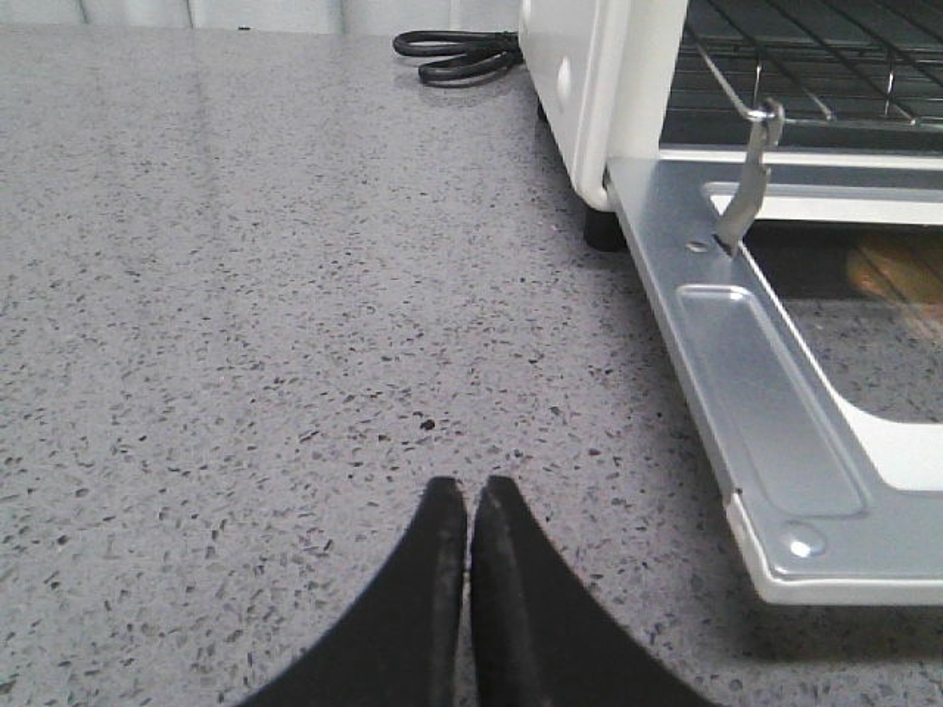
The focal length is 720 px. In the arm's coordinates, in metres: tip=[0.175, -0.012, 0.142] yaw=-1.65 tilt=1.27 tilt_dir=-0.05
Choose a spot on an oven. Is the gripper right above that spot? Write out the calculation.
Oven: at (758, 139)
Spot straight below the gripper: (480, 664)
Offset right in the image ≈ 0.075 m
Offset up in the image ≈ 0.107 m
Image right, in the arm's axes = (cos(yaw), sin(yaw)) = (cos(-1.65), sin(-1.65)) = (-0.079, -0.997)
Image up, in the arm's axes = (-sin(yaw), cos(yaw)) = (0.997, -0.079)
Move = offset right × image right + offset up × image up = 0.075 × (-0.079, -0.997) + 0.107 × (0.997, -0.079) = (0.101, -0.083) m
New position = tip + move = (0.175, -0.012) + (0.101, -0.083) = (0.276, -0.095) m
Distance to move = √(0.101² + (-0.083)²) = 0.131 m
Lined up (within 0.02 m)? 0.131 ≥ 0.02, so no
